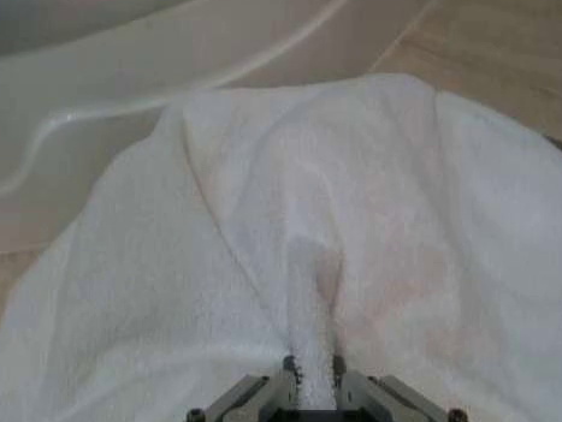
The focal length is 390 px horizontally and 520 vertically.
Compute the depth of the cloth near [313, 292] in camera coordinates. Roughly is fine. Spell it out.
Twenty-two centimetres
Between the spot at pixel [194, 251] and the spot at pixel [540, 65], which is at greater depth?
The spot at pixel [540, 65]
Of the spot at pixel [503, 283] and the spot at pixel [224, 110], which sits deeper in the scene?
The spot at pixel [224, 110]
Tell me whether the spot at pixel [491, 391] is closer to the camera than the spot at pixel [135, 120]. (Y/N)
Y
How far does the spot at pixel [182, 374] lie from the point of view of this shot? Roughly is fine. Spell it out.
Twenty-three centimetres
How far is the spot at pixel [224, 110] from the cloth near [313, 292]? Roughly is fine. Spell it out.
Sixteen centimetres
